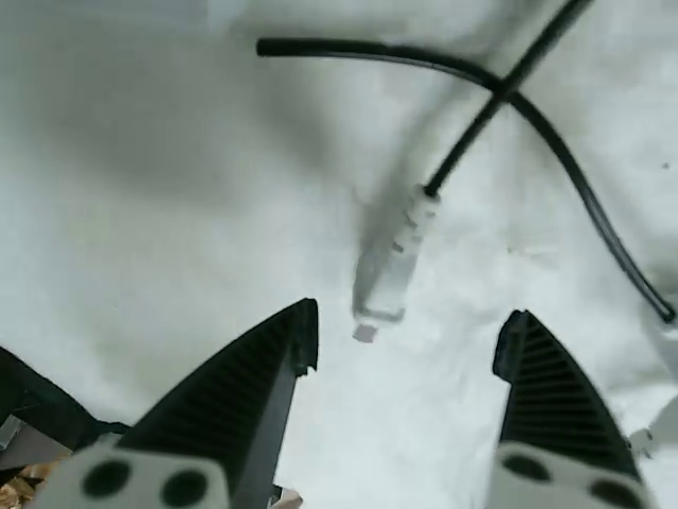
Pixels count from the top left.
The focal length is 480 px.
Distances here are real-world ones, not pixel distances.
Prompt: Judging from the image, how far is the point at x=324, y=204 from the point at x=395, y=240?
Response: about 24 millimeters

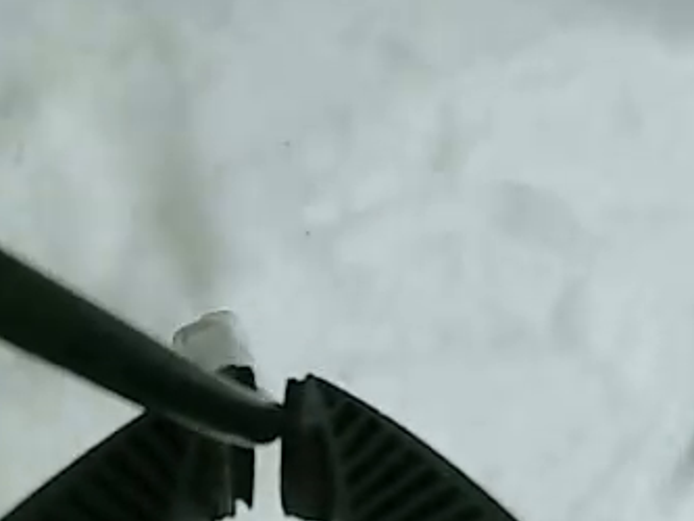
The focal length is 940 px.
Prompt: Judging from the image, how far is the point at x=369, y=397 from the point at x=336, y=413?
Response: about 105 millimeters

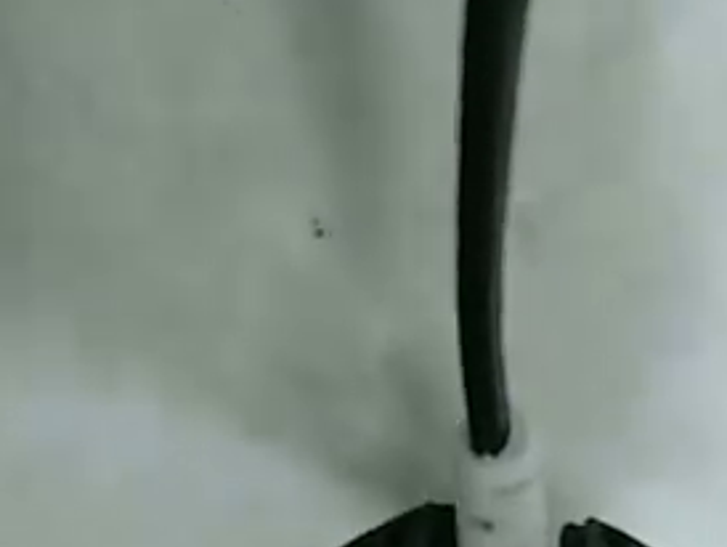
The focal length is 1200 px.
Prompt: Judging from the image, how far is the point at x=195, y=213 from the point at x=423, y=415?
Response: about 31 millimeters

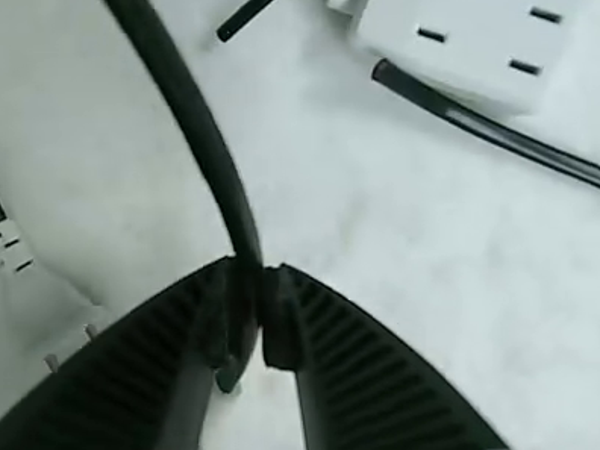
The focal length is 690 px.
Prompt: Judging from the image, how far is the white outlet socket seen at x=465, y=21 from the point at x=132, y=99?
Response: about 90 millimeters

